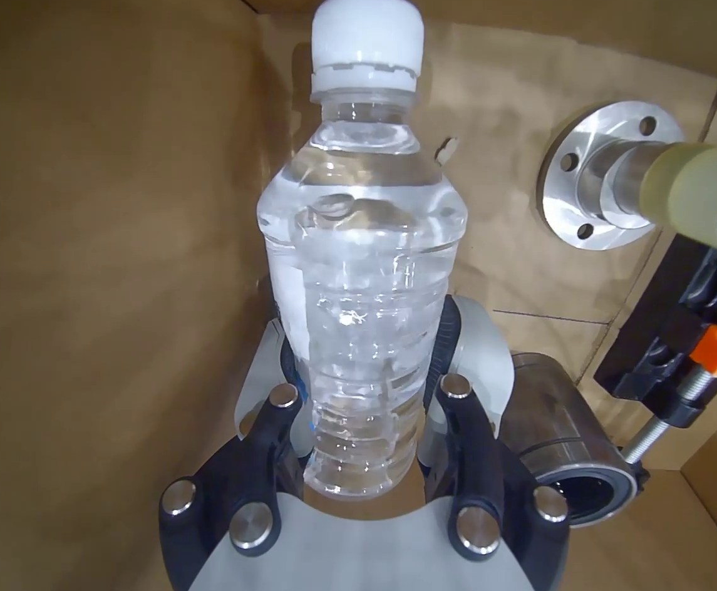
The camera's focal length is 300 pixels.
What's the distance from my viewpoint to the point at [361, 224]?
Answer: 6.7 centimetres
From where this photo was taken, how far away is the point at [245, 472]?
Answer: 7.0 centimetres
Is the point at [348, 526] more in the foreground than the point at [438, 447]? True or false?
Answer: true
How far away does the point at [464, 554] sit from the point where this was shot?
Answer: 5.6 centimetres
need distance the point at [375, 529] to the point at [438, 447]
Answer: 3.2 centimetres
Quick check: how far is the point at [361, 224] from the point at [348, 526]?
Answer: 6.3 centimetres
